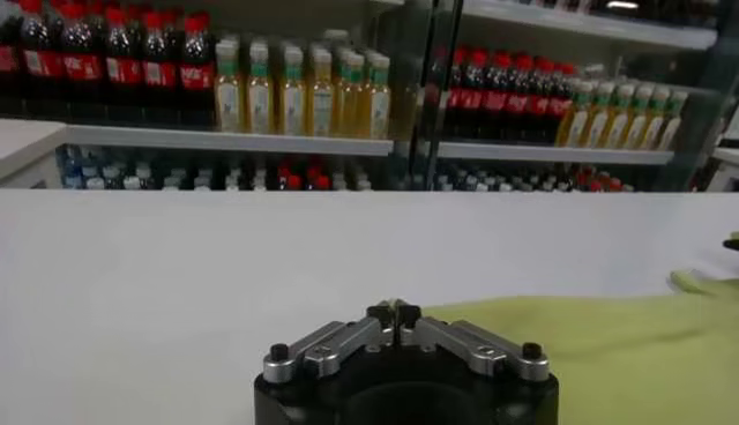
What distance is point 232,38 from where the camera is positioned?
94.1 centimetres

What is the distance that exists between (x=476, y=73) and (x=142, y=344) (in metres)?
0.98

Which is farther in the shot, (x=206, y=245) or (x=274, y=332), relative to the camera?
(x=206, y=245)

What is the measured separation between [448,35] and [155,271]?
2.495 ft

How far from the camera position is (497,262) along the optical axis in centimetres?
35.7

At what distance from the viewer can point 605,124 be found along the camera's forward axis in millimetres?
1150

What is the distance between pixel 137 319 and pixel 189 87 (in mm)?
733

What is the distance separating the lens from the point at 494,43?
124.4cm

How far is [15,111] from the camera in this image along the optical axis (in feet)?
2.56

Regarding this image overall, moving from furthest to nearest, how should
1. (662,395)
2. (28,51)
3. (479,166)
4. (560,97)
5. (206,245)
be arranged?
(479,166)
(560,97)
(28,51)
(206,245)
(662,395)

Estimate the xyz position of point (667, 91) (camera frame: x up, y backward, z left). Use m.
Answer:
(0.390, -1.160, -0.918)

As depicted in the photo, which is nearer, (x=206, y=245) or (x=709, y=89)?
(x=206, y=245)

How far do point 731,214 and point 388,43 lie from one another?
30.95 inches

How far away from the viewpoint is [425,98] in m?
0.87

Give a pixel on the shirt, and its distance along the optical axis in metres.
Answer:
[624,345], 0.271 metres

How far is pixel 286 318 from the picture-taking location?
261 mm

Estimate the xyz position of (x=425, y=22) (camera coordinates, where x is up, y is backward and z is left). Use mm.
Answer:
(417, -807, -119)

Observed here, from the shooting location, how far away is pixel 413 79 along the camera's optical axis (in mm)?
868
